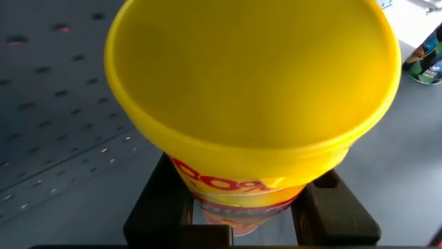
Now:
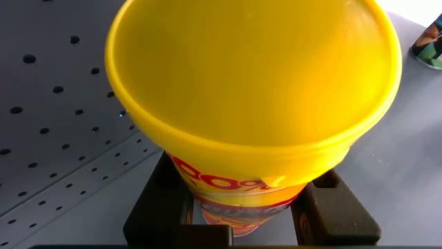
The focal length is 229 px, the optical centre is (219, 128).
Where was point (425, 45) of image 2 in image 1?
[414, 63]
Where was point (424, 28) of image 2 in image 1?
[413, 48]
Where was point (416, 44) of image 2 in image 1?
[406, 62]
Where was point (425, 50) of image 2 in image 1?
[414, 66]
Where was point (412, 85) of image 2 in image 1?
[400, 97]
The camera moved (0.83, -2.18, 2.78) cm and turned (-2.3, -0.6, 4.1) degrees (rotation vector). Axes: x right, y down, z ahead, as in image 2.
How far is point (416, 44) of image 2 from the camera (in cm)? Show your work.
Match in image 1: (406, 62)
Lens distortion: small
Corrected for the turn = (406, 62) rotated by (2.3, 0.6, -4.1) degrees = (407, 38)
Parallax in x = 407 − 416 = -9 px, too small to triangulate
Depth by eye ≈ 35.4 cm
